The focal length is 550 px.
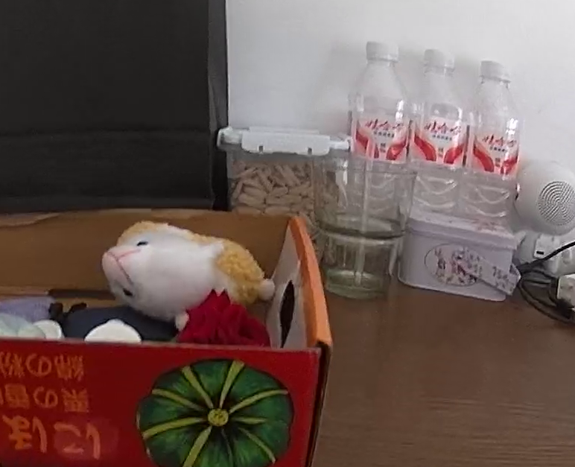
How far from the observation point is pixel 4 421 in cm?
19.4

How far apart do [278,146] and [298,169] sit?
0.03 m

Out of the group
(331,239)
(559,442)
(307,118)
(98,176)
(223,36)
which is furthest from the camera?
(307,118)

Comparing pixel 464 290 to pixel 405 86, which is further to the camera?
pixel 405 86

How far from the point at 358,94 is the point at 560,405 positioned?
0.36m

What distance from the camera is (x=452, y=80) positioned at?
566mm

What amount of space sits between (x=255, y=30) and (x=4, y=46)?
261 millimetres

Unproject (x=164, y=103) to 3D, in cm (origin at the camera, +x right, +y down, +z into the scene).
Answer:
(-10.7, -12.1, 48.9)

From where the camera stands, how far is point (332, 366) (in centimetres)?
33.6

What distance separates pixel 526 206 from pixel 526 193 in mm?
15

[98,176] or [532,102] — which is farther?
[532,102]

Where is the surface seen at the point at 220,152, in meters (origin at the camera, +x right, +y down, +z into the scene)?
(-0.060, -0.076, 0.511)

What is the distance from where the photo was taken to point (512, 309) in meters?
0.47

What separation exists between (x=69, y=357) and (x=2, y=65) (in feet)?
1.40

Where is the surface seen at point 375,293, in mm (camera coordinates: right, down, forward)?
(74, 49, 462)

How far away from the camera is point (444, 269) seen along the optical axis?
1.625 ft

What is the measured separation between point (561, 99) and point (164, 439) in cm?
59.4

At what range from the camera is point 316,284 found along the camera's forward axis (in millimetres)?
259

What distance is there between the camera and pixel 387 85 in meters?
0.55

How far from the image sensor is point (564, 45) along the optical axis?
22.60 inches

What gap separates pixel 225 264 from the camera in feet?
1.18

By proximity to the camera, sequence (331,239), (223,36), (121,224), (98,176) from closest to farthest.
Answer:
(121,224)
(331,239)
(98,176)
(223,36)

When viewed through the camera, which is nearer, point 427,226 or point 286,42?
point 427,226
